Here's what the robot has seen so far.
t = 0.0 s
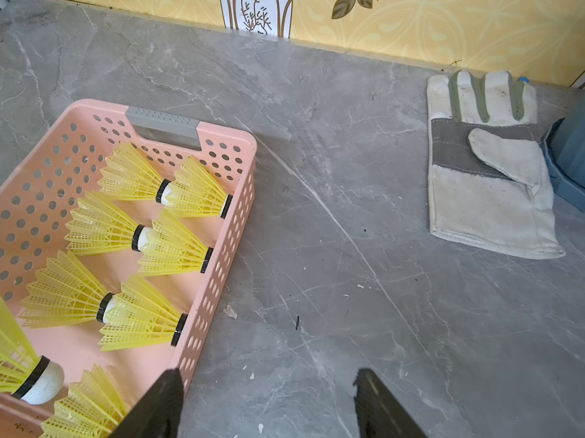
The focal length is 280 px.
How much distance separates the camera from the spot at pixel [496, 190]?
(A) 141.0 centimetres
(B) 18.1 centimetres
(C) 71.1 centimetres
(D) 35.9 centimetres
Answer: (D)
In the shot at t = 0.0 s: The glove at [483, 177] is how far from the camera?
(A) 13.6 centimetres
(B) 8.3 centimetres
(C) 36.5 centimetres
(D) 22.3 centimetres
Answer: (C)
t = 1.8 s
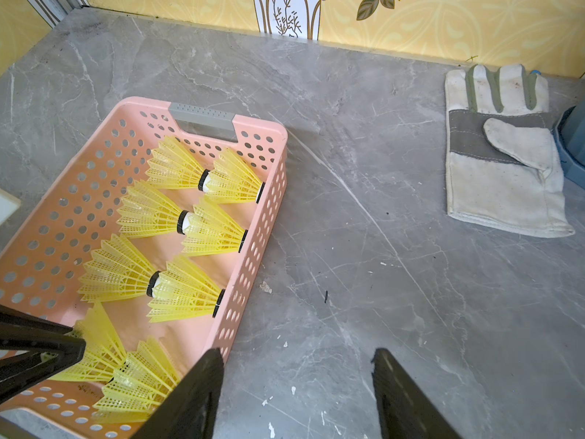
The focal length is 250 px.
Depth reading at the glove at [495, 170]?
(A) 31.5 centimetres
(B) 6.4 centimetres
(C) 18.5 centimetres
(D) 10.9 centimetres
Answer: (A)
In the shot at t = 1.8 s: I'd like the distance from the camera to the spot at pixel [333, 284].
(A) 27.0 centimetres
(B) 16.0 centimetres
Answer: (A)
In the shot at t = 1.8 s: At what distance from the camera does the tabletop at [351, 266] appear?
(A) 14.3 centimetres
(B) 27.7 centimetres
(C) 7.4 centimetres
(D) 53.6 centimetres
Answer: (B)
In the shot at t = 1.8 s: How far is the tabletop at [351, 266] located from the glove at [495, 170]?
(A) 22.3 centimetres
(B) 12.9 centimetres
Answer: (A)
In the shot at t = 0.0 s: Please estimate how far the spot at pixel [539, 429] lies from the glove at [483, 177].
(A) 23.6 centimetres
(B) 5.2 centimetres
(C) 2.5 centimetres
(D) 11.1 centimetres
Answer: (A)
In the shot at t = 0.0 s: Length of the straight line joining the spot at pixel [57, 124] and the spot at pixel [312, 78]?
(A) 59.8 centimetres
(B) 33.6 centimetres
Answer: (B)
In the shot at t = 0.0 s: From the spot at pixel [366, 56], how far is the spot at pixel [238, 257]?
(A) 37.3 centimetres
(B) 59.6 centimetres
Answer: (A)
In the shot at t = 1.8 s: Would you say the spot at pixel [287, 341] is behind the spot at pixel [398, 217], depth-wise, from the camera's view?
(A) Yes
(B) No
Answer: (B)
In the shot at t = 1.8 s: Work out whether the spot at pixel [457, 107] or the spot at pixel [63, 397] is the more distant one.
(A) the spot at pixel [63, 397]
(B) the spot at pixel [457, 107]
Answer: (B)
